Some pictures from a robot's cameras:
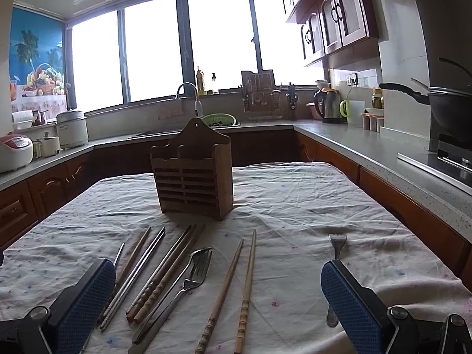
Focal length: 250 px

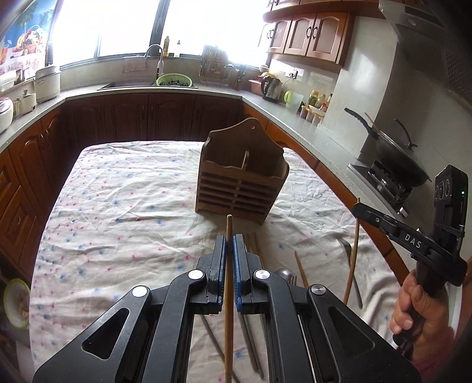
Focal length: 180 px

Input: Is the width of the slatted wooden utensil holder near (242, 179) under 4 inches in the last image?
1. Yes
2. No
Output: 2. No
